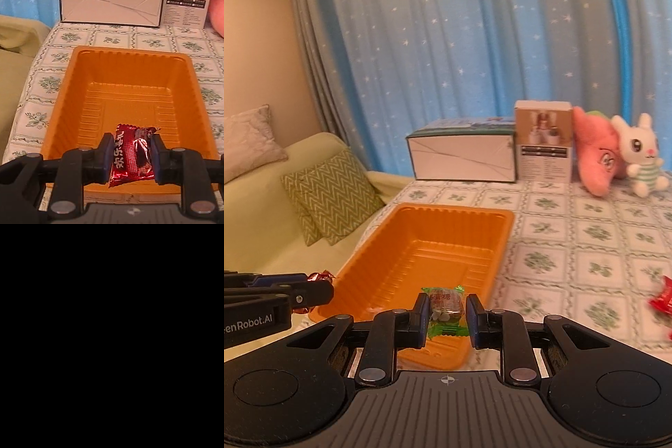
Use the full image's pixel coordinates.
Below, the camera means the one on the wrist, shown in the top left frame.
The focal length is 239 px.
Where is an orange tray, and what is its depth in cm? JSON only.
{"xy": [75, 83], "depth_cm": 38.3}
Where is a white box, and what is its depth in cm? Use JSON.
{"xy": [111, 2], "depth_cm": 60.1}
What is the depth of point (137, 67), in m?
0.444
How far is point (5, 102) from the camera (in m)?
0.845
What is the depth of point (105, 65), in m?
0.442
